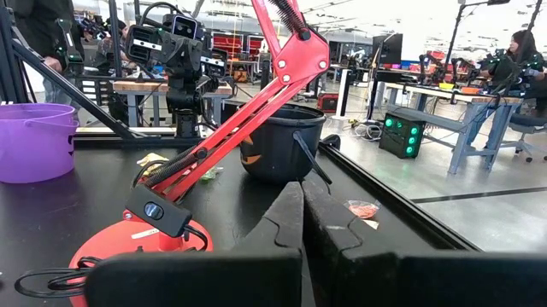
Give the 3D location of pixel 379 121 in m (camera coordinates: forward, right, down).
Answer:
(4.576, 1.765, -0.527)

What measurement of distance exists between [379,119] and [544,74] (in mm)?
2068

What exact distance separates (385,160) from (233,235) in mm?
3435

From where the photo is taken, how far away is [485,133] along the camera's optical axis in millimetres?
3500

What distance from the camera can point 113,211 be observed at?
41.6 centimetres

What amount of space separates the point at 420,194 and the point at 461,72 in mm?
2139

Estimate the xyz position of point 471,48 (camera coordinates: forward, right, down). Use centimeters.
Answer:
(364.0, 264.3, -139.9)

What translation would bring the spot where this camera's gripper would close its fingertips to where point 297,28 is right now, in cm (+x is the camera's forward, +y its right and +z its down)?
(13.5, 1.1, -12.9)

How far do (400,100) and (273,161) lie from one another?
417.2 centimetres

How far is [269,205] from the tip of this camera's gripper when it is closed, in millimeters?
367

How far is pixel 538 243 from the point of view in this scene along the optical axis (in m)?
1.954

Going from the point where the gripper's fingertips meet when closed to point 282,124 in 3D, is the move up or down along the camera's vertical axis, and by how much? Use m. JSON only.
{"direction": "up", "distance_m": 0.069}

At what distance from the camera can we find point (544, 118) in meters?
3.503

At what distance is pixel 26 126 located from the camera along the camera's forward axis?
0.443 m

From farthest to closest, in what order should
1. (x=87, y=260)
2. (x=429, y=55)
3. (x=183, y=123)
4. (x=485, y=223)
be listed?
(x=429, y=55)
(x=485, y=223)
(x=183, y=123)
(x=87, y=260)

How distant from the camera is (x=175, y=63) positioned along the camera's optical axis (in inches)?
20.72

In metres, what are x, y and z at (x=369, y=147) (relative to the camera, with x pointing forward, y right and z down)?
(3.981, 1.398, -0.077)

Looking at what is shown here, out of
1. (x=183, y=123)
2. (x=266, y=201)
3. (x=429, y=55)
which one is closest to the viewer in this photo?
(x=266, y=201)

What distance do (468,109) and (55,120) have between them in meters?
3.648

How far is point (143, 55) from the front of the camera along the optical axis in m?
0.519

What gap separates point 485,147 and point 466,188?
3.189ft

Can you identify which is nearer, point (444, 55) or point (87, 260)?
point (87, 260)

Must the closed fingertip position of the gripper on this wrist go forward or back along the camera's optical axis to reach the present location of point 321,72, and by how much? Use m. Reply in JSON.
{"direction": "forward", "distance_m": 0.157}

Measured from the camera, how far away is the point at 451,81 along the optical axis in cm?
366.5

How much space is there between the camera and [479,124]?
10.343 ft

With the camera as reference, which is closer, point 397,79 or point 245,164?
point 245,164

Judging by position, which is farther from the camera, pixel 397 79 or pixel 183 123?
pixel 397 79
